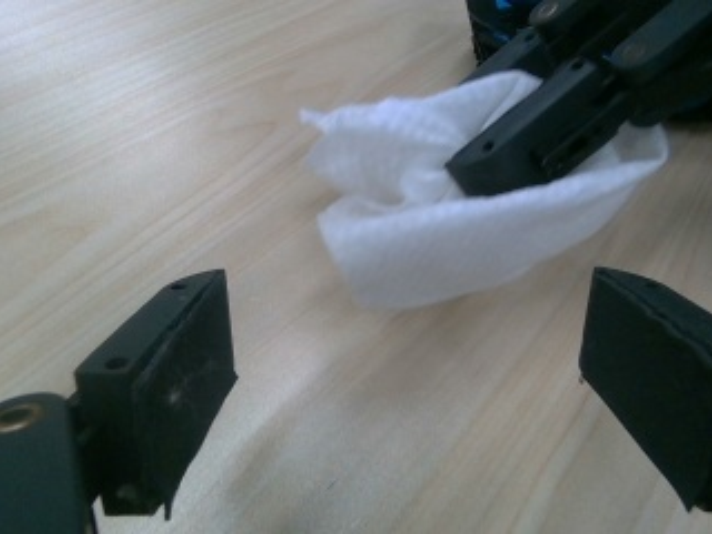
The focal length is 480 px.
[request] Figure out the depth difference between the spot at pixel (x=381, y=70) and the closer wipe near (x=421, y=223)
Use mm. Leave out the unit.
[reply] 112
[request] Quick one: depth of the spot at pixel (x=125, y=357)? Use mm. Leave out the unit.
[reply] 63
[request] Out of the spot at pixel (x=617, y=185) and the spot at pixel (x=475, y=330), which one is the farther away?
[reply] spot at pixel (x=475, y=330)
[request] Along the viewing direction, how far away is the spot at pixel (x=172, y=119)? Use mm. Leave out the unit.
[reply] 197
